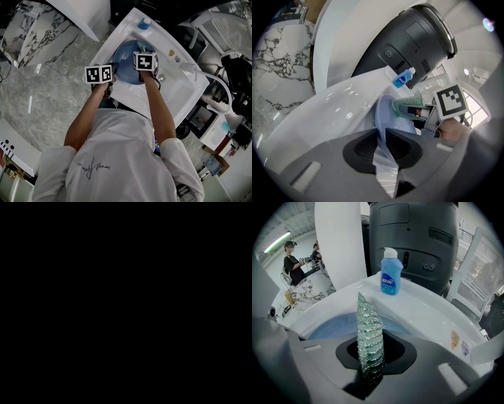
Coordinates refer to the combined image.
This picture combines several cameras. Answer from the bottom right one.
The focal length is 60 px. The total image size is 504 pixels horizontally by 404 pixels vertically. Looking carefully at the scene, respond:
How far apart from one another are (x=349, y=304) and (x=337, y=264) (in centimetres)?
26.1

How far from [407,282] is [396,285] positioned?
0.052 metres

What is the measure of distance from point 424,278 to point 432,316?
23.8 centimetres

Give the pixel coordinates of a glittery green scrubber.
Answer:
[368,335]

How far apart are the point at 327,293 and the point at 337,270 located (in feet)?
1.338

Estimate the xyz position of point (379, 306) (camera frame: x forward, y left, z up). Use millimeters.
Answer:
(162, -3, -15)

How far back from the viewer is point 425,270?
23.0 cm

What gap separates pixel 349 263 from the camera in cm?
28.5

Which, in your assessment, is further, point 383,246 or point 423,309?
point 383,246

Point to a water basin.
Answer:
(337, 324)

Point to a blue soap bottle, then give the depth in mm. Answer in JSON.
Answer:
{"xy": [391, 272], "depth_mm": 124}

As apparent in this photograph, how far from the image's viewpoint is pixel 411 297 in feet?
0.502

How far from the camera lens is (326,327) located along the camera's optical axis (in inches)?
4.14

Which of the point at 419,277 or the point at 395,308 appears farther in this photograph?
the point at 419,277

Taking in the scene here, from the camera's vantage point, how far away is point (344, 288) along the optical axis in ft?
0.556

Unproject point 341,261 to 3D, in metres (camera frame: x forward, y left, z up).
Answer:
(0.252, 0.197, 0.208)

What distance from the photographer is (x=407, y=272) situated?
0.933ft

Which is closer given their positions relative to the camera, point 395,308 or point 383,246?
point 395,308

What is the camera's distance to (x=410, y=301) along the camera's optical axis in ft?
0.480

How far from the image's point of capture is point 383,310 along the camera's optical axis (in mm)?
155

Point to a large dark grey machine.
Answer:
[413,234]
